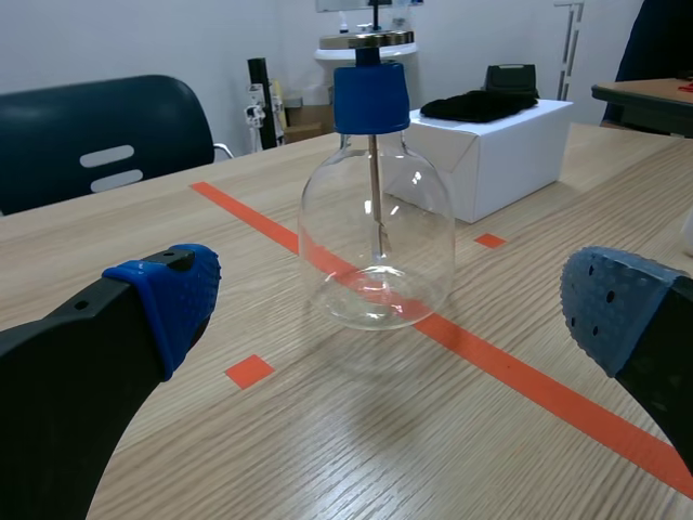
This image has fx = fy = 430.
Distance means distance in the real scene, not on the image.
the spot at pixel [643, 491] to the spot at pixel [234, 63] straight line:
235.6 centimetres.
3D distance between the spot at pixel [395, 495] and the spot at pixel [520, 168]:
31.6 centimetres.
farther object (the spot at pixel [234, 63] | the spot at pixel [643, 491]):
The spot at pixel [234, 63].
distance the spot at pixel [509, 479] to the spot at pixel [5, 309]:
33.5 centimetres.
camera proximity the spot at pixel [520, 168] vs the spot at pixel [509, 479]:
The spot at pixel [509, 479].
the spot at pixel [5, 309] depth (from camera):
29.5 centimetres.
